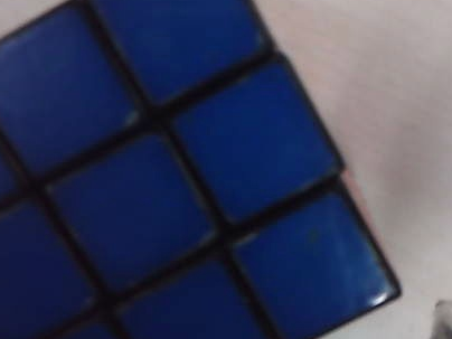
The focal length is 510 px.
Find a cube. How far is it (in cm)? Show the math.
Location: (132, 208)
Opposite edges: (80, 242), (190, 180)
Size in pixels = sqrt((190 - 80)**2 + (242 - 180)**2) = 126 px
Real size ~ 1.7 cm
Distance = focal length * real size / size in pixels = 510 * 1.7 / 126 = 6.9 cm
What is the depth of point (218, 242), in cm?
6.9
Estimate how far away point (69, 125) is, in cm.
6.6
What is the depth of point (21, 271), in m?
0.068
